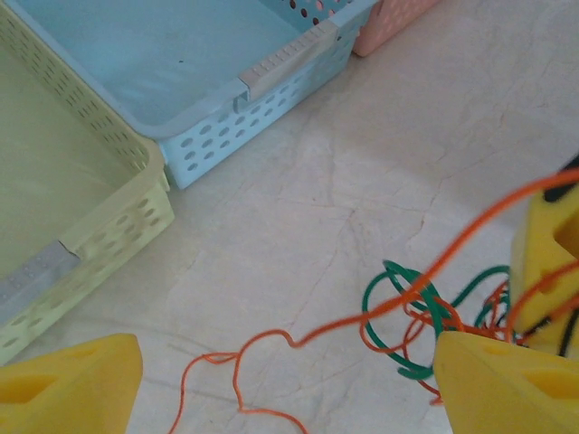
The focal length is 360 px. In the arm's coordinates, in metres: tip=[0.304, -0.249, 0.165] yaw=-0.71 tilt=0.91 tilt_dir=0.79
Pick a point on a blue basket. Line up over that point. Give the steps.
Blue basket: at (200, 74)
Going straight down, the gripper lands at: (267, 373)
Gap right in the picture ≈ -0.062 m
Gap up in the picture ≈ 0.237 m
Picture right, in the arm's axes = (cos(yaw), sin(yaw)) = (cos(-0.71), sin(-0.71)) = (0.758, -0.652)
Picture up, in the arm's axes = (-sin(yaw), cos(yaw)) = (0.652, 0.758)
Move = gap right × picture right + gap up × picture up = -0.062 × (0.758, -0.652) + 0.237 × (0.652, 0.758) = (0.108, 0.220) m
New position = tip + move = (0.304, -0.249) + (0.108, 0.220) = (0.412, -0.029) m
Distance to move = √(0.108² + 0.220²) = 0.245 m
Lined up already (within 0.02 m)? 0.245 ≥ 0.02, so no
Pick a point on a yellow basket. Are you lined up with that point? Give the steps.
Yellow basket: at (83, 183)
Going straight down, the gripper lands at: (267, 373)
Gap right in the picture ≈ -0.136 m
Gap up in the picture ≈ 0.128 m
Picture right, in the arm's axes = (cos(yaw), sin(yaw)) = (cos(-0.71), sin(-0.71)) = (0.758, -0.652)
Picture up, in the arm's axes = (-sin(yaw), cos(yaw)) = (0.652, 0.758)
Move = gap right × picture right + gap up × picture up = -0.136 × (0.758, -0.652) + 0.128 × (0.652, 0.758) = (-0.020, 0.186) m
New position = tip + move = (0.304, -0.249) + (-0.020, 0.186) = (0.284, -0.063) m
Distance to move = √((-0.020)² + 0.186²) = 0.187 m
Lined up (within 0.02 m)? 0.187 ≥ 0.02, so no
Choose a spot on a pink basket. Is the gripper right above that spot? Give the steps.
Pink basket: at (391, 15)
Going straight down, the gripper lands at: (267, 373)
Gap right in the picture ≈ 0.100 m
Gap up in the picture ≈ 0.276 m
Picture right, in the arm's axes = (cos(yaw), sin(yaw)) = (cos(-0.71), sin(-0.71)) = (0.758, -0.652)
Picture up, in the arm's axes = (-sin(yaw), cos(yaw)) = (0.652, 0.758)
Move = gap right × picture right + gap up × picture up = 0.100 × (0.758, -0.652) + 0.276 × (0.652, 0.758) = (0.256, 0.144) m
New position = tip + move = (0.304, -0.249) + (0.256, 0.144) = (0.560, -0.105) m
Distance to move = √(0.256² + 0.144²) = 0.294 m
Lined up (within 0.02 m)? 0.294 ≥ 0.02, so no
